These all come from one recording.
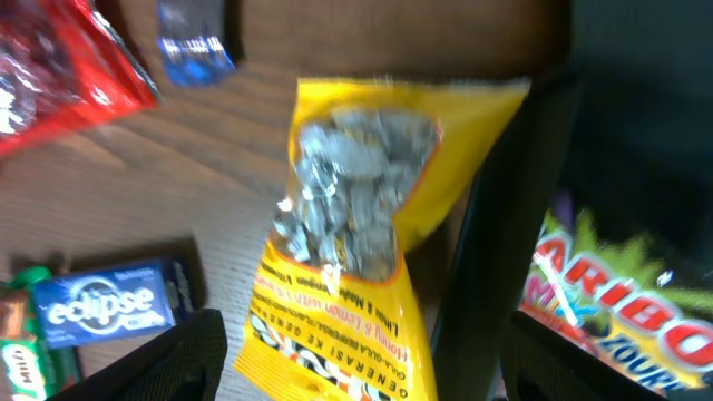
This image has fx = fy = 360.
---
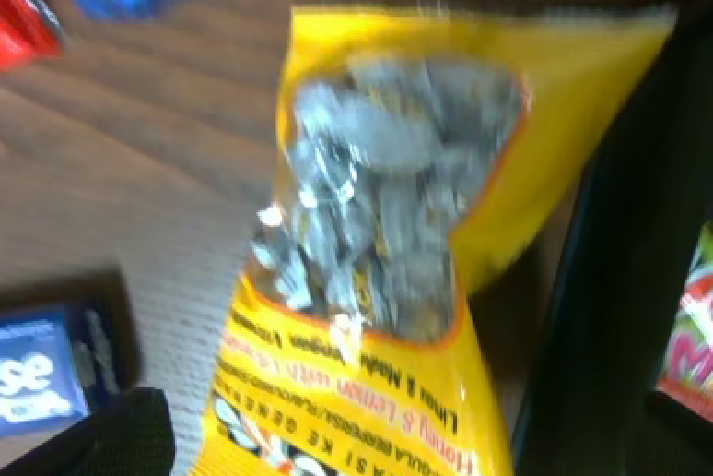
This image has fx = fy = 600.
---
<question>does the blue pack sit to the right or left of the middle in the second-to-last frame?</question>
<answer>left</answer>
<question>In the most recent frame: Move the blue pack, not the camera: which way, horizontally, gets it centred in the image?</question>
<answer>right</answer>
